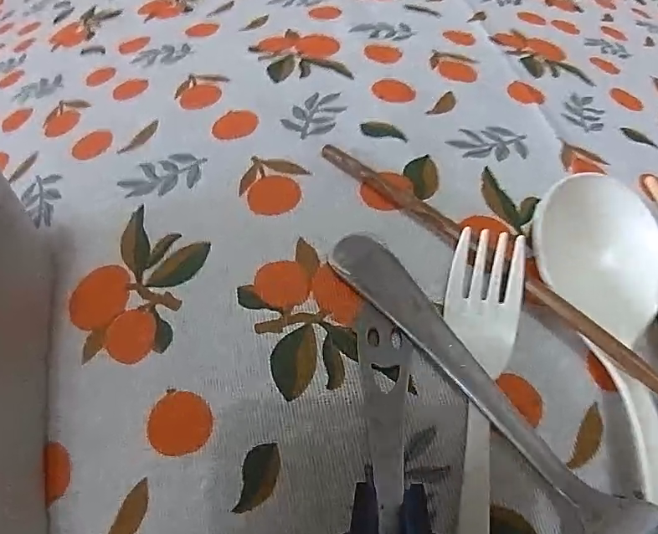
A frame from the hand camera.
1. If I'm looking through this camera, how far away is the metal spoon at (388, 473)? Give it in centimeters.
It's about 12.8 centimeters away.
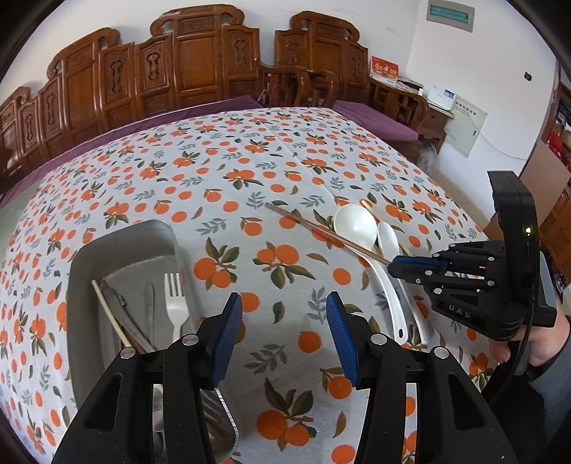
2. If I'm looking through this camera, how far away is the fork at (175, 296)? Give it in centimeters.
It's about 18.9 centimeters away.
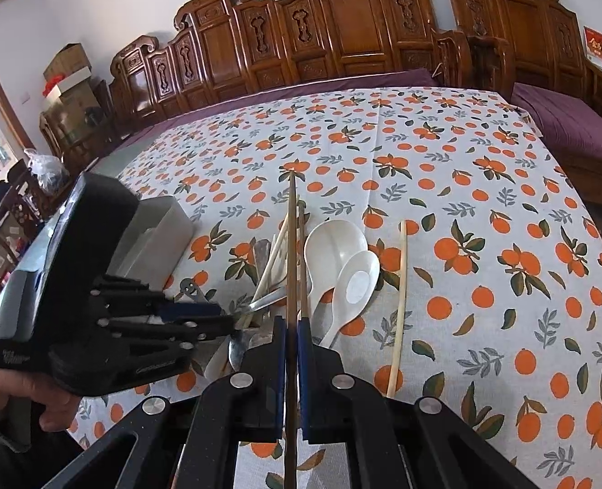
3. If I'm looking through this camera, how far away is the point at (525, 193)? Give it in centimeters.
It's about 25.4 centimeters away.
